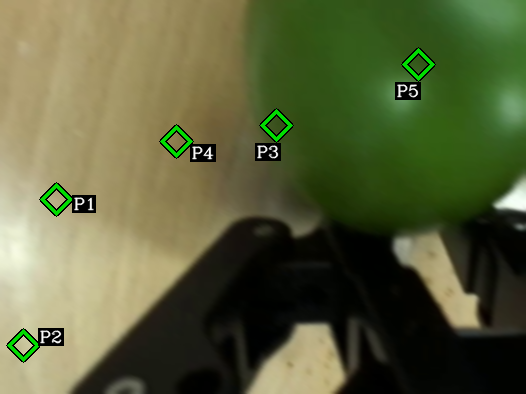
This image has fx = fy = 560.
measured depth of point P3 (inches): 4.6
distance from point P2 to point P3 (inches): 3.5
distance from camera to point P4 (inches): 5.7
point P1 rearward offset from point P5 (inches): 1.8
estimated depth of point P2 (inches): 6.0
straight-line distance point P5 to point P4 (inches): 2.7
